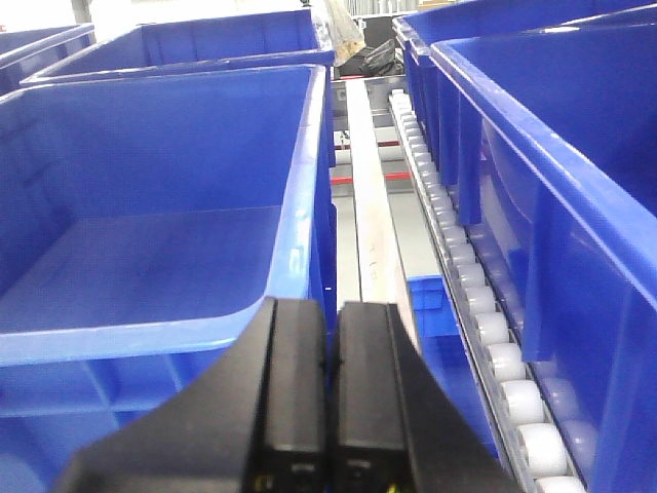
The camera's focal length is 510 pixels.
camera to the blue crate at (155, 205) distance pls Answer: 588mm
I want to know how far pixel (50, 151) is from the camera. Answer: 549mm
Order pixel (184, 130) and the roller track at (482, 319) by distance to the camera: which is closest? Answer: The roller track at (482, 319)
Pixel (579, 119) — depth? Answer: 579mm
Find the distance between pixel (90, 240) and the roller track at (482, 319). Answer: 410mm
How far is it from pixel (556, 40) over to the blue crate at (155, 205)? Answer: 476mm
